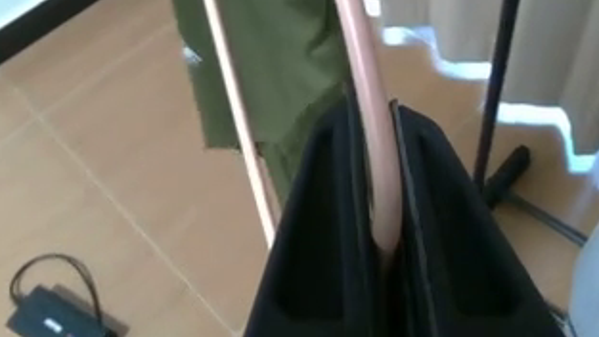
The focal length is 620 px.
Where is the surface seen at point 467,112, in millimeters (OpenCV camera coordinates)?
(367, -122, 1336)

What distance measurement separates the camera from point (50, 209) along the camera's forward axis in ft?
4.635

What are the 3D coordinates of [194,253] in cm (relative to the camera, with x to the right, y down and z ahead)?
(-21.1, 17.3, 128.7)

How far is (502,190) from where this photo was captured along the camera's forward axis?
47.76 inches

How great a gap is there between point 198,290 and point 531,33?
79.6 centimetres

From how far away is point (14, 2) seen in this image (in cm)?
173.4

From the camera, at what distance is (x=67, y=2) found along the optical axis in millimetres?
1726

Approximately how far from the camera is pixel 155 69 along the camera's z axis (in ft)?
5.205

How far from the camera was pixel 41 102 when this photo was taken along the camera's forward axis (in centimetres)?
159.8

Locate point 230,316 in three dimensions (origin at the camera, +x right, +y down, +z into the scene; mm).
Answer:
(-128, 282, 1201)

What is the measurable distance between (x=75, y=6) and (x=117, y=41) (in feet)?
0.620

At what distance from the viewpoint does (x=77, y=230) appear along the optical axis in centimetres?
137.1

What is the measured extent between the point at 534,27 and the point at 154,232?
0.856 metres

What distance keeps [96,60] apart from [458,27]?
0.933m

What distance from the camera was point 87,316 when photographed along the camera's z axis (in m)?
1.190

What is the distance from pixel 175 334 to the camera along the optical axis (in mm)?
1206

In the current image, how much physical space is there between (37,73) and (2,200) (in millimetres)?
382

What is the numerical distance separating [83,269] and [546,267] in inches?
36.32
